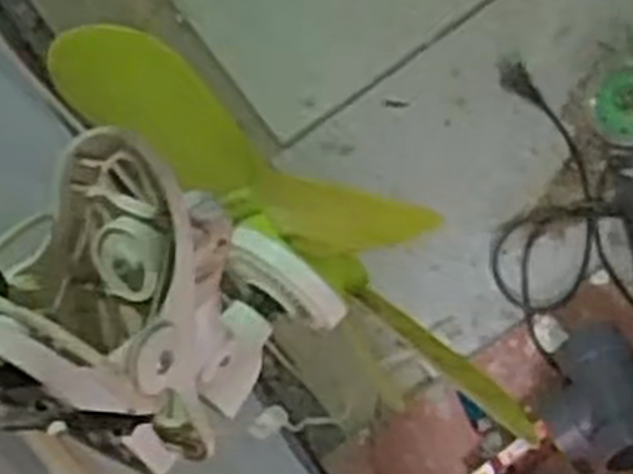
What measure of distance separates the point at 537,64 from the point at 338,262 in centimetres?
80.9

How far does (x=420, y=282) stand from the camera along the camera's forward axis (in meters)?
1.296

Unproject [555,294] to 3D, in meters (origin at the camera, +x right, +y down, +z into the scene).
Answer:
(0.273, 0.064, 1.273)

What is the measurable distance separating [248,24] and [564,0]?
1.214 feet

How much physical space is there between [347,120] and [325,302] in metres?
0.753

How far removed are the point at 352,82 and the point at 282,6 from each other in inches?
4.61

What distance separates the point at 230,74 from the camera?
1350 millimetres

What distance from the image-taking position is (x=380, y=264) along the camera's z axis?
1292 mm

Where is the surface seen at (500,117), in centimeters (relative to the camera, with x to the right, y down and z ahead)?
(21.0, -13.7, 129.1)

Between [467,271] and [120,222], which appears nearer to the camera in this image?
[120,222]

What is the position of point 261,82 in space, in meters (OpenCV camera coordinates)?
(-0.061, -0.179, 1.352)

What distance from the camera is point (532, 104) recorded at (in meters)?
1.294

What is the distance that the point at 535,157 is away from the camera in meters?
1.296

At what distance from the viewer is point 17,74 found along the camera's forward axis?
108.0 cm

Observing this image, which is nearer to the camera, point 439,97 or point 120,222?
point 120,222

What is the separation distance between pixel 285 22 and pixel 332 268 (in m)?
0.840

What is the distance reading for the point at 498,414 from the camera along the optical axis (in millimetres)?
583

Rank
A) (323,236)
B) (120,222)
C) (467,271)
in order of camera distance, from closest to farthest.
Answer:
(120,222) → (323,236) → (467,271)

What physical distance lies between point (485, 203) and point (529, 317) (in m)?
0.142

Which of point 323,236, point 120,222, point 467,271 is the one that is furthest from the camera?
point 467,271

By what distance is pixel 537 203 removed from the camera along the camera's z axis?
129.2 cm

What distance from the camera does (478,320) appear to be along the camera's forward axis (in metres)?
1.282

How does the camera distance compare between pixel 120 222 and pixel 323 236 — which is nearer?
pixel 120 222
